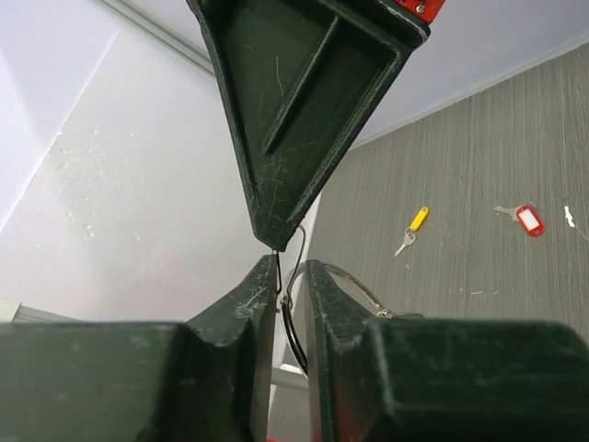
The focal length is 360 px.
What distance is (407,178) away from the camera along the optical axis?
2.335 feet

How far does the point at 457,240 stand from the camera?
56.4 cm

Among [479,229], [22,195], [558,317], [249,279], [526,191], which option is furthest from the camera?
[22,195]

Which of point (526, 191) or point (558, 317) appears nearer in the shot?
point (558, 317)

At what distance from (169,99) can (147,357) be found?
2.707 ft

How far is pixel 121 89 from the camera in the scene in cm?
71.3

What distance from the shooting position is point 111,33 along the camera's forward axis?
71.7 cm

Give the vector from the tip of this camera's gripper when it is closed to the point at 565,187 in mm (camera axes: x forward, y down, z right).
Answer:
(317, -63, 357)

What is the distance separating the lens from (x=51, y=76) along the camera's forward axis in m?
0.645

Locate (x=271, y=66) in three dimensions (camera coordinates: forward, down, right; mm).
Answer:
(117, -51, -7)

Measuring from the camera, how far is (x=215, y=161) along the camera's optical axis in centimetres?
81.1

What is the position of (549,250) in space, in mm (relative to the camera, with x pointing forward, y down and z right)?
(451, 36, 323)

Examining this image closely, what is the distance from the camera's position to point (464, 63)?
65.4 cm

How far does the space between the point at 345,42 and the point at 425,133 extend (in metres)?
0.666

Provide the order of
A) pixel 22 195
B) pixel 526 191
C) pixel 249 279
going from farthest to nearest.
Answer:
pixel 22 195
pixel 526 191
pixel 249 279

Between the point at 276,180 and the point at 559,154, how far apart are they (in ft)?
1.723

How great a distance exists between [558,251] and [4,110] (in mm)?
860

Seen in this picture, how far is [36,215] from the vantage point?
60.2 cm

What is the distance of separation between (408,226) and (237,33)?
0.593 m

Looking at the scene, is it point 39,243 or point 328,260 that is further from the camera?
point 328,260

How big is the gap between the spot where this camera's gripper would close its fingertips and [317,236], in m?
0.738

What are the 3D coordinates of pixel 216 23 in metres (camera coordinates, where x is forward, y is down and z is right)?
(0.111, -0.062, -0.024)

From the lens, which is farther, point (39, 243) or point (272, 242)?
point (39, 243)

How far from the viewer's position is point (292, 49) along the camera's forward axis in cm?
11.5

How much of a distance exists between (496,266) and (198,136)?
62.9cm

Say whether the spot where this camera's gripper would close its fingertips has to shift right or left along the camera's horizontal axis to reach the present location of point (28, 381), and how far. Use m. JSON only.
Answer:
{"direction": "left", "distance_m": 0.022}

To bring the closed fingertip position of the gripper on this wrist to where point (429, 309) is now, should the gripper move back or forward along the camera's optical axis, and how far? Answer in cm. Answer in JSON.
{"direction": "forward", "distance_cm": 40.7}
